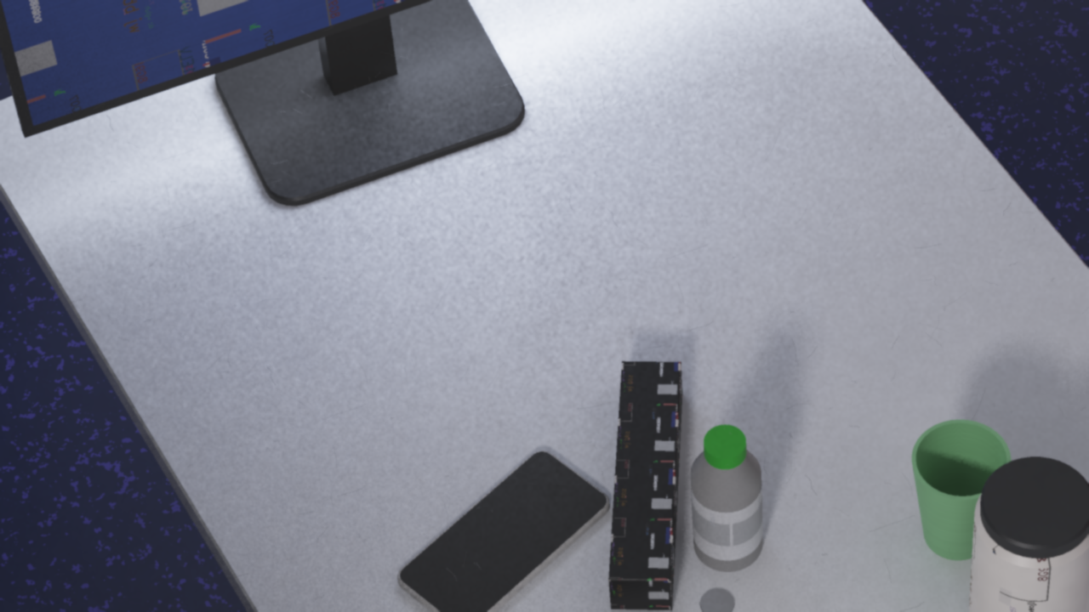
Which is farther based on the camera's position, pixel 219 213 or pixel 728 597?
pixel 219 213

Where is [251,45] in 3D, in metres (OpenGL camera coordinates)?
(-0.228, 0.203, -2.807)

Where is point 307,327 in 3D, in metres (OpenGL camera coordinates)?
(-0.182, -0.017, -2.770)

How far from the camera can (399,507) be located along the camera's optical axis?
8.729 ft

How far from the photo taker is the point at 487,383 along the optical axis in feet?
8.946

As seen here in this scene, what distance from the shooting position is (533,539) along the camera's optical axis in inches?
103.40

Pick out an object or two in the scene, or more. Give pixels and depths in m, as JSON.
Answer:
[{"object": "phone", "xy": [504, 538], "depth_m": 2.628}, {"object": "bottle", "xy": [726, 501], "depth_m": 2.539}]

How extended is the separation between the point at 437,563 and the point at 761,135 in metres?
0.475

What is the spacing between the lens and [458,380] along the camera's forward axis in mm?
2730

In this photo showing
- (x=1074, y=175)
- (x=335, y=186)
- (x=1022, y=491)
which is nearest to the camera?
(x=1022, y=491)

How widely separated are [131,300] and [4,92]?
47.68 inches

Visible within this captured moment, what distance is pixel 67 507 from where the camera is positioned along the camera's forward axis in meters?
3.604

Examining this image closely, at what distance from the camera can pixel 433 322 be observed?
9.075 ft

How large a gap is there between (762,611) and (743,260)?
32.4cm

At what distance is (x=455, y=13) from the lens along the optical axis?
295.1 cm

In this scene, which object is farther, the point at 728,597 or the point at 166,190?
the point at 166,190

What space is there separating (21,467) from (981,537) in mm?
1430

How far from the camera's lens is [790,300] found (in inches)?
108.62
